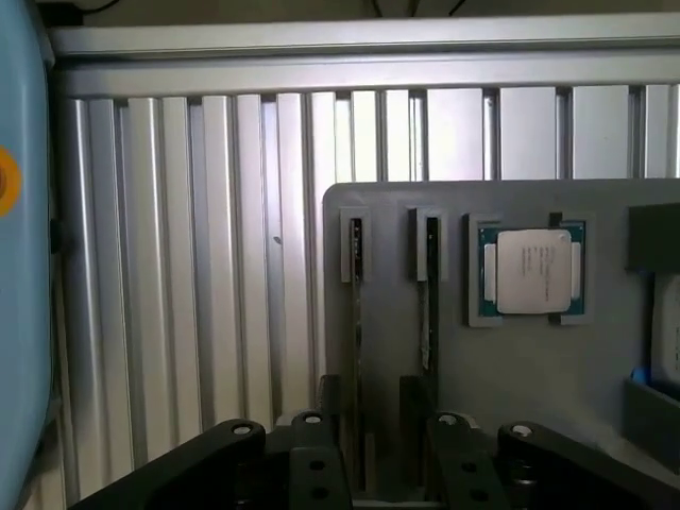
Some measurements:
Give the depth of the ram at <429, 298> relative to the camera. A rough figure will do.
21 cm
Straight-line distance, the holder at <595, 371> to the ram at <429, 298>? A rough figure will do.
11 cm
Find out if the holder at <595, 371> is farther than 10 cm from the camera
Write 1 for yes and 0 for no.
1
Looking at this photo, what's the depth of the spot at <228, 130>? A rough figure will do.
23 cm
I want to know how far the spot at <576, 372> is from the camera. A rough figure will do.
22 cm
